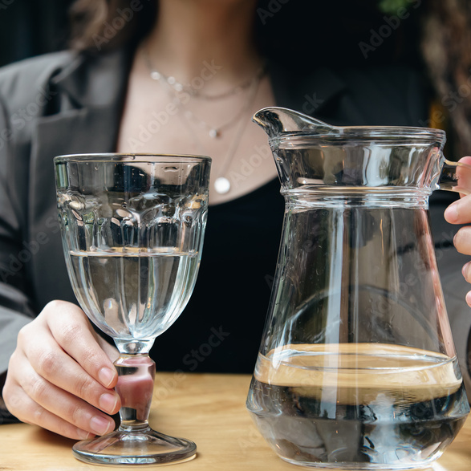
Query: Length of the straight line joining the stemmed wine glass at (133, 274) and the glass pitcher at (359, 300) in millimeters? Leave out the unit.
Result: 117
Query: If I'm looking through this camera, how far away is the glass pitcher in millimeters? Leave out the unit.
Result: 483
Query: Roughly how long would you say the glass pitcher is in millimeters? Leave out the unit.
Result: 169
